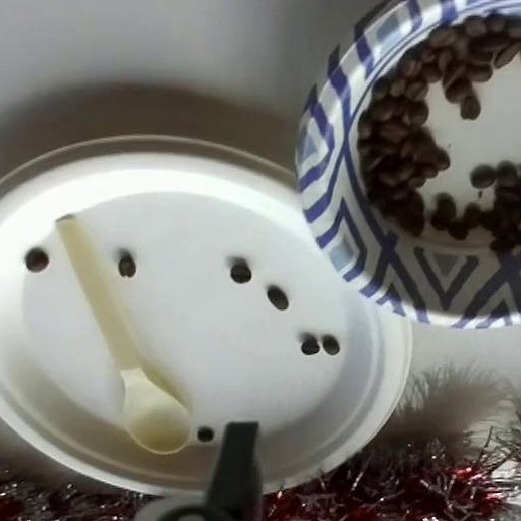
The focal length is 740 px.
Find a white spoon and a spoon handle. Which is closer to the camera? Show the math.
White spoon: pixel (154, 413), depth ≈ 40.2 cm
Spoon handle: pixel (110, 321), depth ≈ 36.2 cm
Depths: 36.2 < 40.2
Answer: spoon handle
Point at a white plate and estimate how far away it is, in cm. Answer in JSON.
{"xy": [181, 202], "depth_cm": 32.6}
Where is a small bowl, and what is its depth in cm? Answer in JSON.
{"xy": [445, 283], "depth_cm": 32.3}
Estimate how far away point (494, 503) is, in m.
0.404
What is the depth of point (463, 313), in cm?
31.8
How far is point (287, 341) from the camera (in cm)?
37.7
